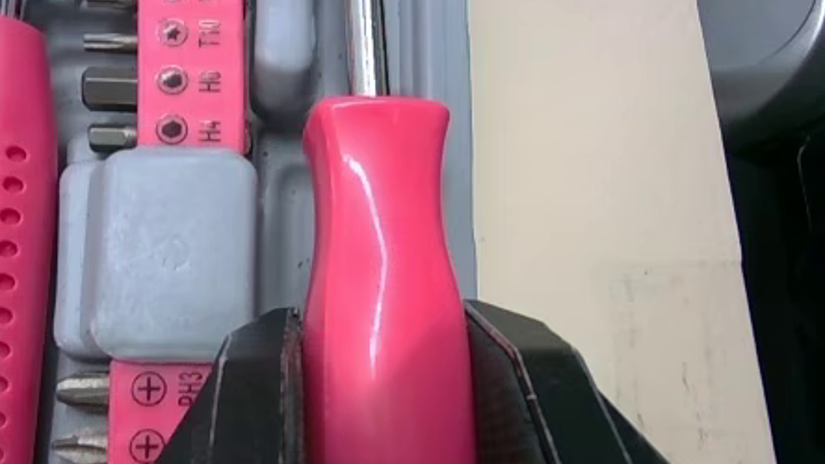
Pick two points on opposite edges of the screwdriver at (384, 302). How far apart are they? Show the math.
Real size ~ 1.9 cm
Endpoints: (308, 304), (462, 301)
Size in pixels = sqrt((462 - 308)**2 + (304 - 301)**2) = 154 px
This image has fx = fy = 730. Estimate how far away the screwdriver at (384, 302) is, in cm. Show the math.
Distance = focal length * real size / size in pixels = 730 * 1.9 / 154 = 9.0 cm
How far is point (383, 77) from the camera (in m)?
0.110
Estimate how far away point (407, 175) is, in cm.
9.3
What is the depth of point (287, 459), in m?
0.064
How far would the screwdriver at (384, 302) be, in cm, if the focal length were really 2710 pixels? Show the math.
Distance = focal length * real size / size in pixels = 2710 * 1.9 / 154 = 33.4 cm
